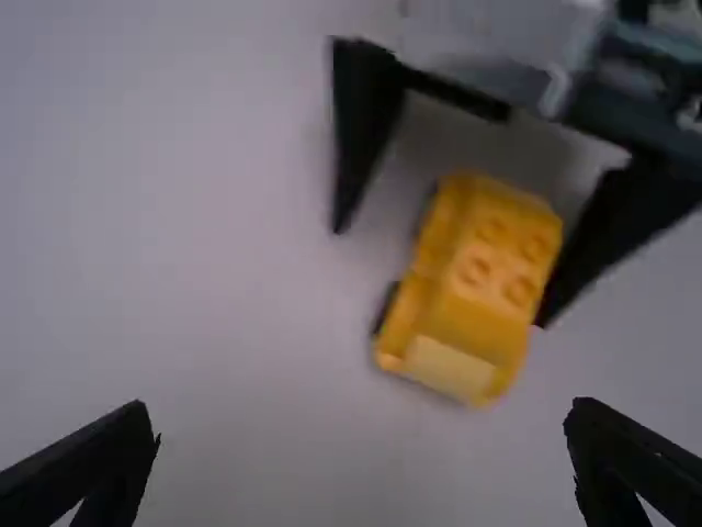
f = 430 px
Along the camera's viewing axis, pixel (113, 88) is 20.1 centimetres out.
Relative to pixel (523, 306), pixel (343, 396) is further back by 3.9 centimetres.
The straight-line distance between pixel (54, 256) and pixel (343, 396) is 13.9 centimetres.
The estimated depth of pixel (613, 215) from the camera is 14.2 centimetres.
